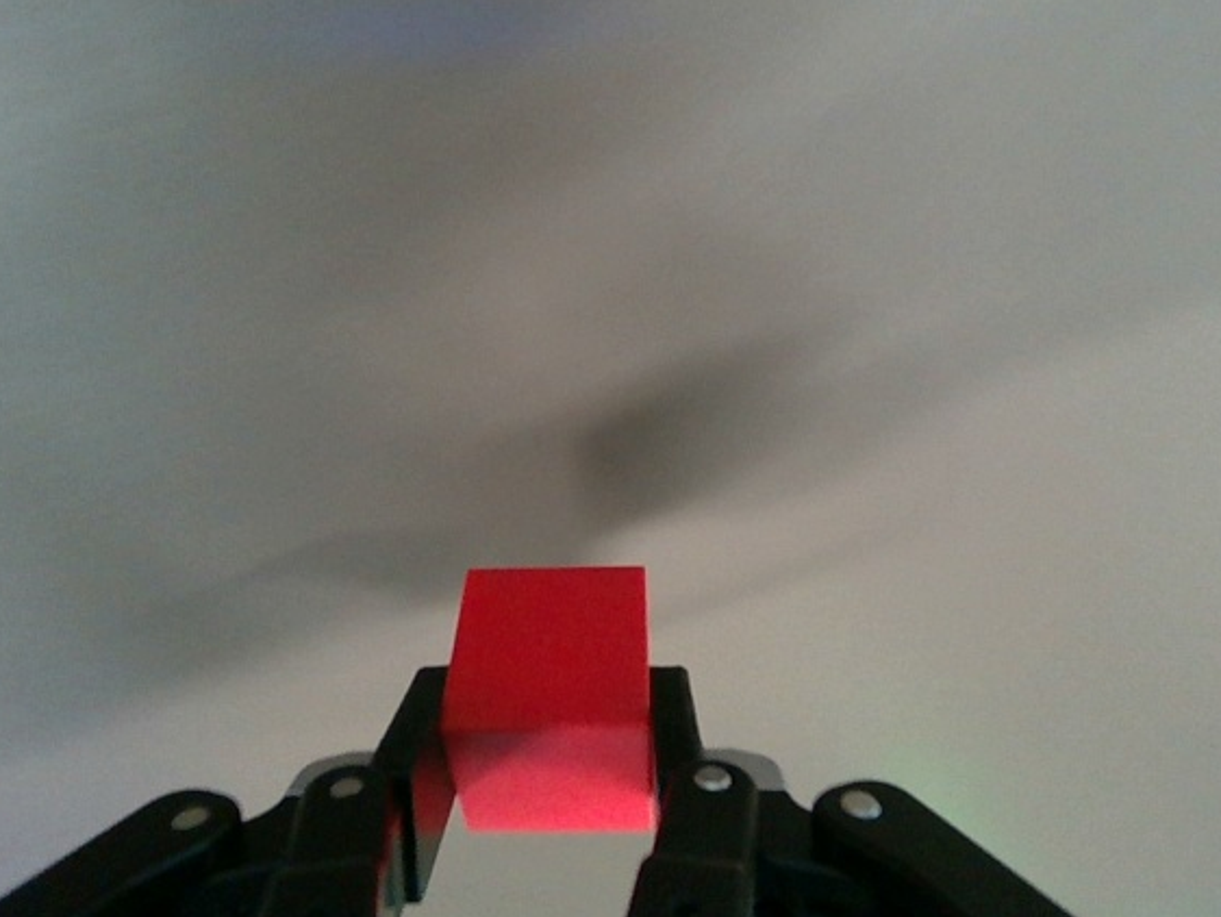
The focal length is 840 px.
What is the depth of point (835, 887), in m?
0.102
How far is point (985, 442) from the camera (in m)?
0.201
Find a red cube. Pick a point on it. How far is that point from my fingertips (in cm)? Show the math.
Where the fingertips would meet: at (551, 709), depth ~ 16.4 cm
Red cube: at (550, 700), depth ~ 13.9 cm
Ahead = object depth - fingertip depth = 13.9 - 16.4 = -2.5 cm
Right of the fingertips ~ 0.1 cm
Down from the fingertips ~ -1.1 cm
Total distance = sqrt(ahead**2 + right**2 + down**2) = sqrt((-2.5)**2 + 0.1**2 + (-1.1)**2) = 2.7 cm
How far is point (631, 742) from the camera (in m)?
0.137
